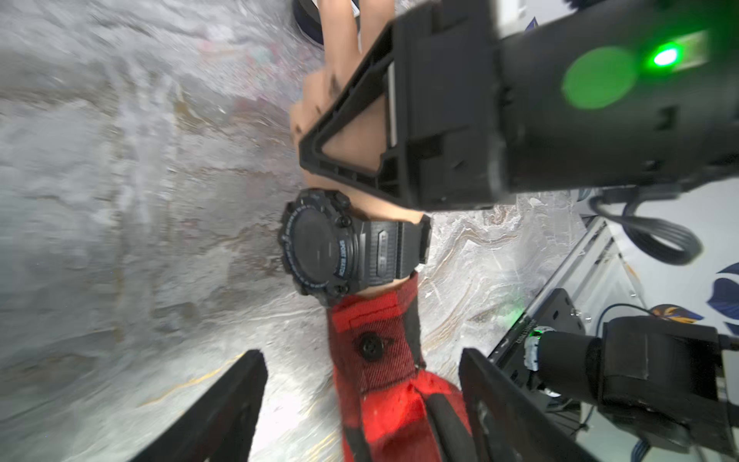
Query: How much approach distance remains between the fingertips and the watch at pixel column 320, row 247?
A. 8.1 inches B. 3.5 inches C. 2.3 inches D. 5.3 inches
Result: C
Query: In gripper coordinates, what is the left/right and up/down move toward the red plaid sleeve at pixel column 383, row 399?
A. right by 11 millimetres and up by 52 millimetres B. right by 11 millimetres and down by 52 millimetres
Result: B
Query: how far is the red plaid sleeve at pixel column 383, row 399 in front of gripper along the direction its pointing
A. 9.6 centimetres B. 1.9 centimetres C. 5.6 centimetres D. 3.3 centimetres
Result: B
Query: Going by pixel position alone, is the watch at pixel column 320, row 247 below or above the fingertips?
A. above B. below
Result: A
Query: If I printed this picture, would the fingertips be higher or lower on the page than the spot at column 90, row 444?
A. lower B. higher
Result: B
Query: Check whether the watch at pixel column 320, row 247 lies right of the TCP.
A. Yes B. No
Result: B
